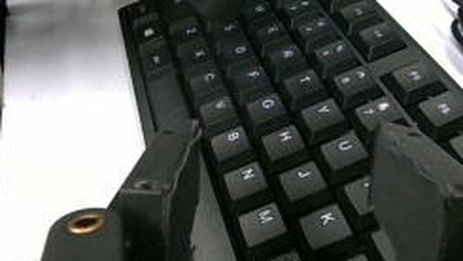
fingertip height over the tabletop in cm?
6.1 cm
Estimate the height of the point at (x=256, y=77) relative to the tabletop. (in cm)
2.0 cm
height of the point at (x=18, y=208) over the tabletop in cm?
0.0 cm
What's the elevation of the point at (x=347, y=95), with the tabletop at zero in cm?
2.2 cm
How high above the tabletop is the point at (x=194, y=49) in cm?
1.9 cm
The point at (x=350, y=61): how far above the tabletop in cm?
2.1 cm
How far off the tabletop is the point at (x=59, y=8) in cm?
0.0 cm
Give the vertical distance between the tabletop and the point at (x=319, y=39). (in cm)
2.1 cm
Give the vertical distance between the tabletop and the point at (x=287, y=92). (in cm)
2.0 cm
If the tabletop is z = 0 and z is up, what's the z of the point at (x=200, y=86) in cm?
1.9 cm
